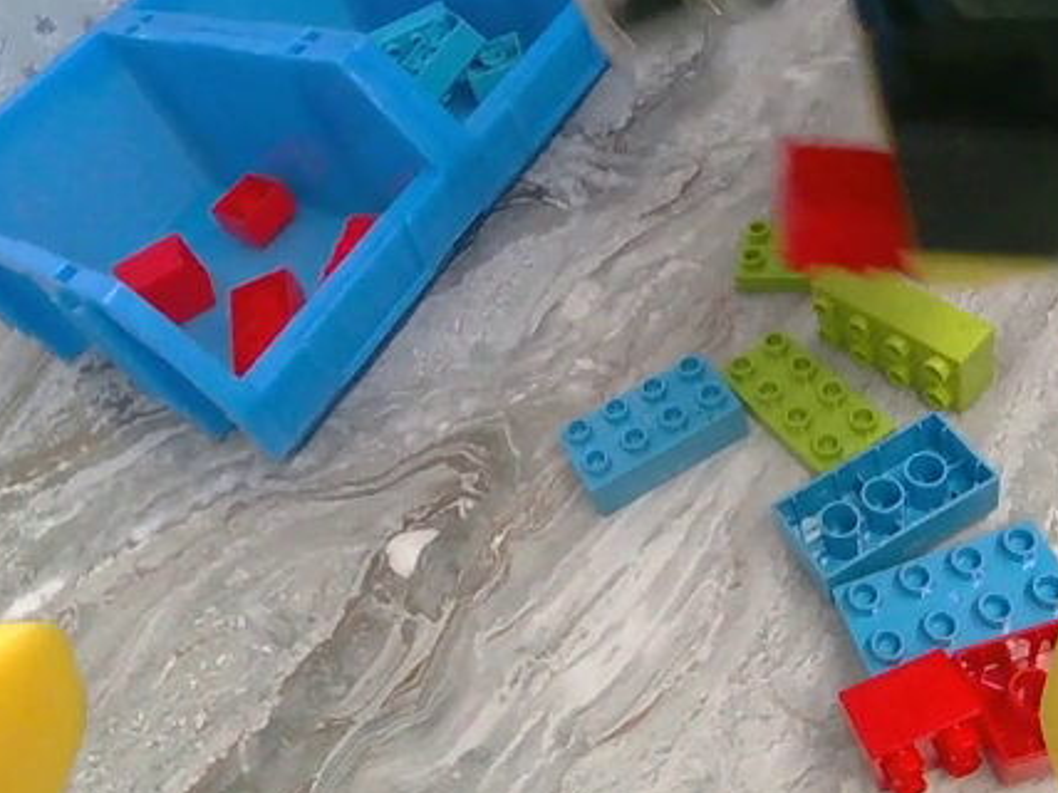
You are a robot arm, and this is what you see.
true width of the lime green brick near (794, 397) (centimetres):
3.2
the lime green brick near (794, 397) / the blue bin near (239, 70) distance (centimetres):
30.4
